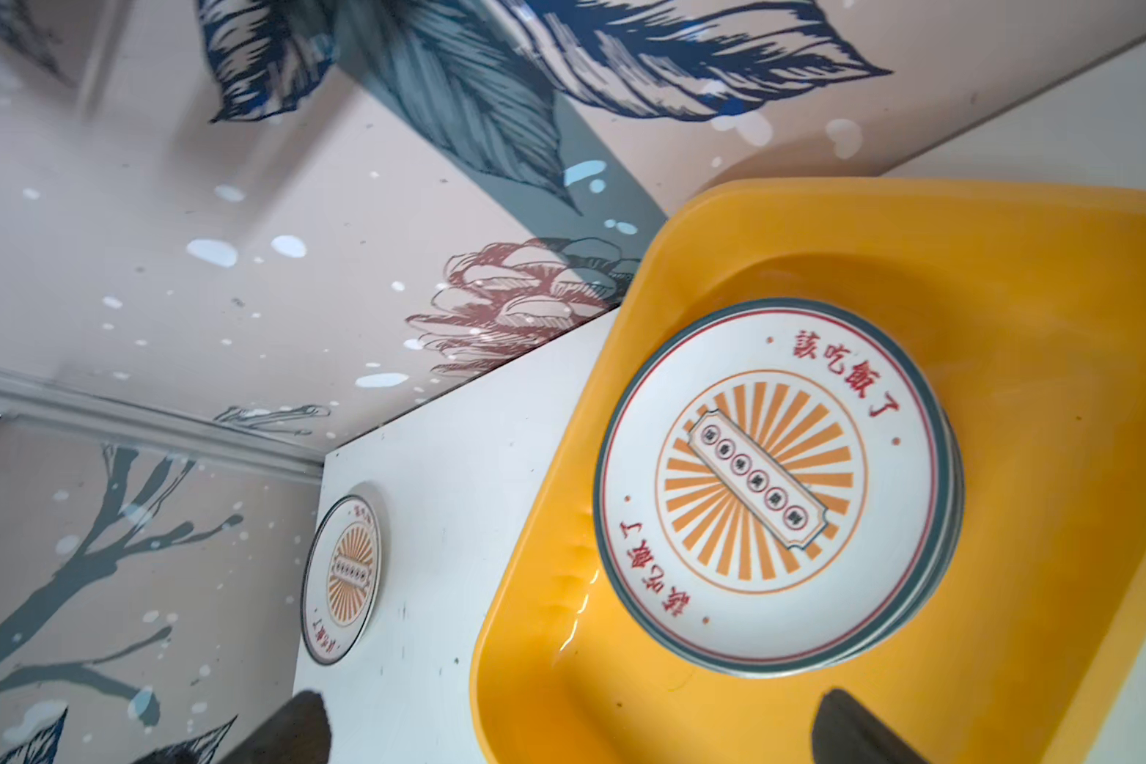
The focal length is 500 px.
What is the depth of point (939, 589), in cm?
23.5
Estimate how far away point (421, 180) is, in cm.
33.2
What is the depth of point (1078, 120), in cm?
24.5
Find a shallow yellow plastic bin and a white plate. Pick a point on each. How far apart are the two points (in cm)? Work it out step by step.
Shallow yellow plastic bin: at (1080, 313), depth ≈ 21.9 cm
White plate: at (776, 505), depth ≈ 24.9 cm
Offset in the image plane ≈ 14.8 cm
Depth offset = 24.9 - 21.9 = 3.0 cm
Distance = sqrt(offset in the image plane^2 + depth offset^2) = sqrt(14.8^2 + 3.0^2) = 15.1 cm
